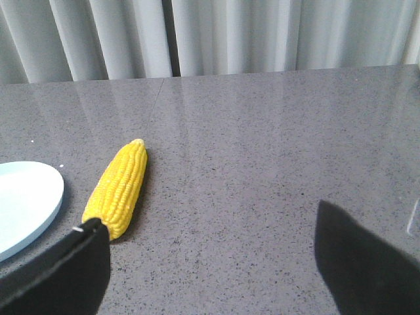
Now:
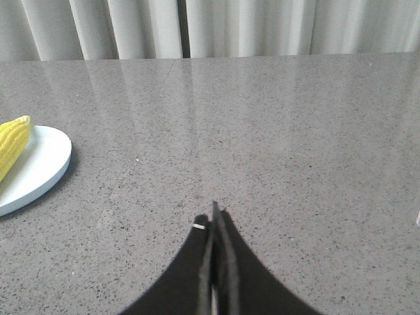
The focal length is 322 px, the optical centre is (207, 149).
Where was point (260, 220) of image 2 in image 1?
[256, 255]
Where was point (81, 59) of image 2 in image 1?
[70, 80]
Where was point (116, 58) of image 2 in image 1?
[105, 78]
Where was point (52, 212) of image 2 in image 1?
hidden
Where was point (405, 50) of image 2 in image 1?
[389, 63]
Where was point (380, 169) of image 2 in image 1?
[370, 195]
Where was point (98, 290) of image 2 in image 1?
out of view
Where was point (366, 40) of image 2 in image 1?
[351, 54]
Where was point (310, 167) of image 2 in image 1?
[302, 194]
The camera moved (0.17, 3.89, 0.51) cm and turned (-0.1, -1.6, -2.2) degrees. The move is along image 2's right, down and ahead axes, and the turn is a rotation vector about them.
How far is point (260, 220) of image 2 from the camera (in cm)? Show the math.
Match in image 1: (256, 255)
Lens distortion: small
Without the rotation = (256, 255) rotated by (0.1, 1.6, 2.2) degrees = (261, 257)
Parallax in y = 257 - 220 = 37 px
Pixels from centre = 257 - 149 = 108 px
Depth = (focal length · move down - pixels from centre · move ahead) / parallax = (322 · 3.89 - 108 · 0.51) / 37 = (1252.58 - 55.08) / 37 = 1197.5 / 37 = 32.4 cm
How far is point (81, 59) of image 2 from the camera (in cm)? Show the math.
Match in image 1: (70, 80)
Lens distortion: small
Without the rotation = (70, 80) rotated by (0.1, 1.6, 2.2) degrees = (83, 75)
Parallax in y = 75 - 59 = 16 px
Pixels from centre = 75 - 149 = -74 px
Depth = (focal length · move down - pixels from centre · move ahead) / parallax = (322 · 3.89 - (-74) · 0.51) / 16 = (1252.58 - (-37.74)) / 16 = 1290.32 / 16 = 80.6 cm
